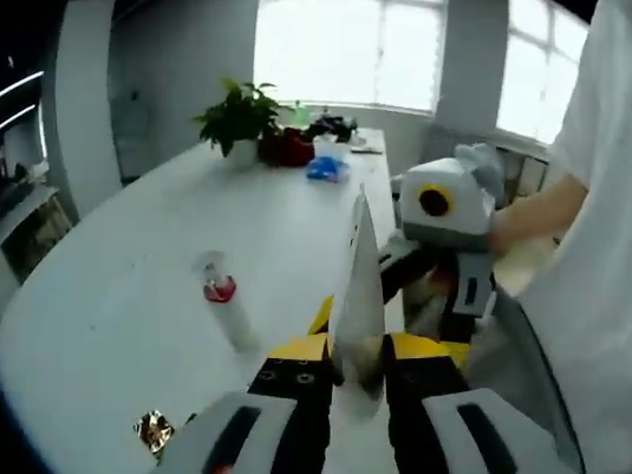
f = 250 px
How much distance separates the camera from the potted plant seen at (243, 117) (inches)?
Approximately 33.5 in.
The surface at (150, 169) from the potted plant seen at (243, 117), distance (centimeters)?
Approximately 266.3 cm.
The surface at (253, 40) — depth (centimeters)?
Approximately 173.7 cm.
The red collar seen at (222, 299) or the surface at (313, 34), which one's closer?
The red collar seen at (222, 299).
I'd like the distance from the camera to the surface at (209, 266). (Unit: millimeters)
Approximately 264 mm.
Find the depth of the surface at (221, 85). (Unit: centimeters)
Approximately 201.6 cm.
